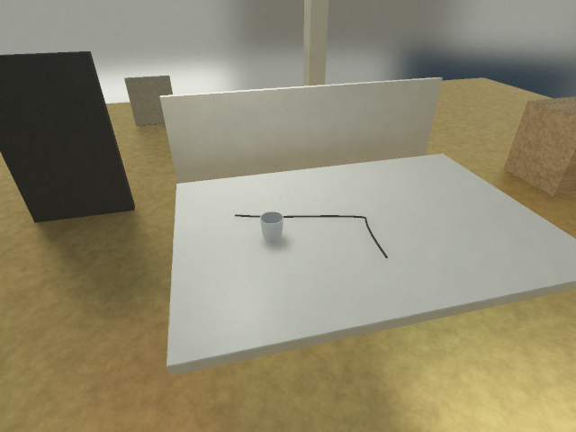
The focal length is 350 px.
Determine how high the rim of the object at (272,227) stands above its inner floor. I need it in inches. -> 2.1 inches.
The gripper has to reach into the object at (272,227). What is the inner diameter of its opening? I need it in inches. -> 2.3 inches.
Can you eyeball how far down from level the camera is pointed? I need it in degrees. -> 33 deg.
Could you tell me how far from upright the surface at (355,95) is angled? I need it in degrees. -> 0 deg.
